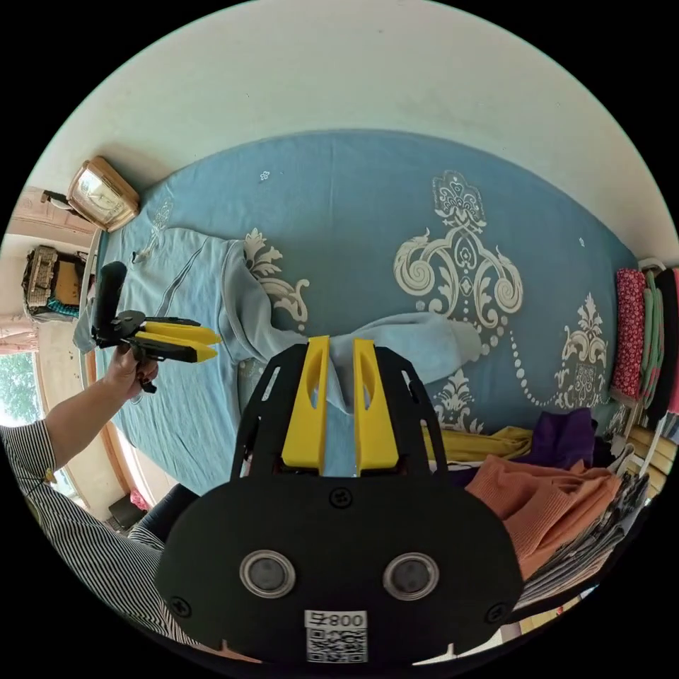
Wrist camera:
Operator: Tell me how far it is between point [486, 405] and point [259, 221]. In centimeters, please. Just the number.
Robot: 52.0
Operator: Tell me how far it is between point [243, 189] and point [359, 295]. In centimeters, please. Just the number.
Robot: 34.0
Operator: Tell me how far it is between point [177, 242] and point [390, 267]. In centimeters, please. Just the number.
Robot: 48.5
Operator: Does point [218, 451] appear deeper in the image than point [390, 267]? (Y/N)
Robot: Y
